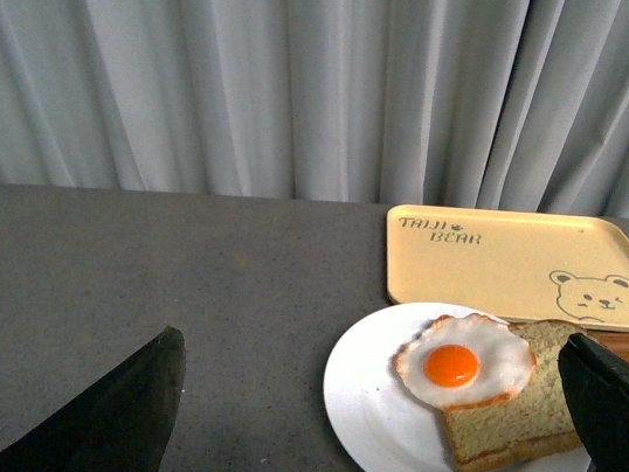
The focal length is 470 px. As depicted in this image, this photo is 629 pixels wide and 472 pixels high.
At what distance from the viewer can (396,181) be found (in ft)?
2.20

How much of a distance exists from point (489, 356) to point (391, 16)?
420mm

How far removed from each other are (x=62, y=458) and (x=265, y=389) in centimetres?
34.4

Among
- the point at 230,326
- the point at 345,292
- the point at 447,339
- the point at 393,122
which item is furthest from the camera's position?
the point at 393,122

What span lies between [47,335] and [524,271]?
1.704 feet

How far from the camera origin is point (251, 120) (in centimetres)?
65.2

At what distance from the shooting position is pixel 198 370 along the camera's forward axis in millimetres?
413

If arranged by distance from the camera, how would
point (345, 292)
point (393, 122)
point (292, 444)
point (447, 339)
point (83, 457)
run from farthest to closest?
point (393, 122) → point (345, 292) → point (447, 339) → point (292, 444) → point (83, 457)

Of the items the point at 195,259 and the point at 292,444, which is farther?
the point at 195,259

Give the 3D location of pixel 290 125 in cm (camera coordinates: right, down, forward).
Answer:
(-3.3, -15.3, 65.3)

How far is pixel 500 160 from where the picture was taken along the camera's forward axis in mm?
631

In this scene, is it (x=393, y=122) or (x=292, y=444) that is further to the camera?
(x=393, y=122)

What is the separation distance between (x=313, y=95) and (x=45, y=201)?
451 mm

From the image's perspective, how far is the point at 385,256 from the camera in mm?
577

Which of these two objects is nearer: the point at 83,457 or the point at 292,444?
the point at 83,457

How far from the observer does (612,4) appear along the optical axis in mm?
496

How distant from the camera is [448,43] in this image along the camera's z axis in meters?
0.58

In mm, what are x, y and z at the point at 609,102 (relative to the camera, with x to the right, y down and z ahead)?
(372, -169, 578)

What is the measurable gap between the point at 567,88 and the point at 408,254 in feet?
0.91

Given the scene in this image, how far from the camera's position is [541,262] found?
0.56m

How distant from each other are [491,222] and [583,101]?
0.19 m

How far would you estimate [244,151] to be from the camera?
0.67m

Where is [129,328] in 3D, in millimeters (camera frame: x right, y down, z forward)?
(-183, 92, 462)
